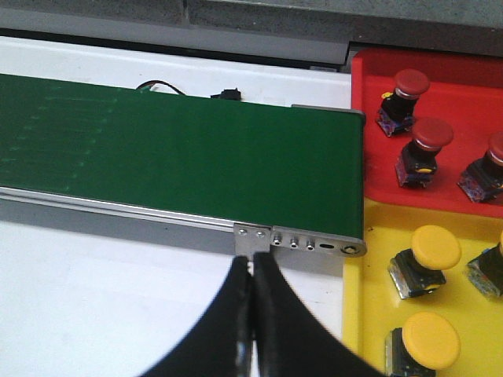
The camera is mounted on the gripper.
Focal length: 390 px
[request] To group a napkin with the yellow tray at (374, 308), which side of the photo, right or left, should it be placed on?
[A] right
[B] left
[reply] A
[request] In a selfie-style mirrored version of this photo, is the yellow button at (430, 338) on the right side?
[A] no
[B] yes
[reply] A
[request] Turn this picture through a half turn: is the red button at (413, 82) then on the left or right of it?
[A] left
[B] right
[reply] A
[request] In the picture, is moving to the yellow button at (430, 338) from the centre a move towards or away from the right edge?
[A] towards
[B] away from
[reply] A
[request] Were the two exactly the same model, which would appear tinier in this gripper's view, the red button at (413, 82) or the yellow button at (430, 338)?
[A] the yellow button
[B] the red button
[reply] B
